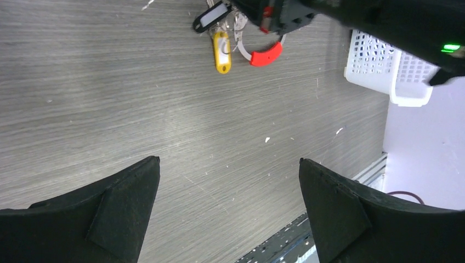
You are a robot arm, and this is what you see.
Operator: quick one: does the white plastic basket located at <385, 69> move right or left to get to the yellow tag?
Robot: Left.
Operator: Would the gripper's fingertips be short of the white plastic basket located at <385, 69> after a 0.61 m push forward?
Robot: No.
